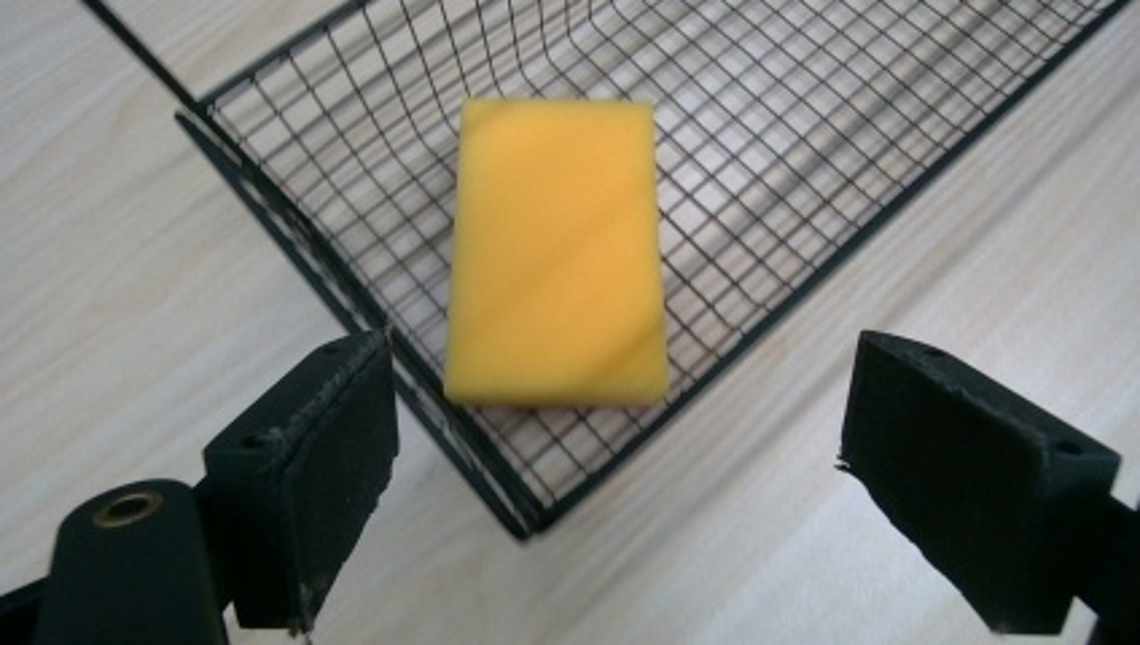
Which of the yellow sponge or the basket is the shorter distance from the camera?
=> yellow sponge
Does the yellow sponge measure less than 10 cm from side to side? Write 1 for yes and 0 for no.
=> 1
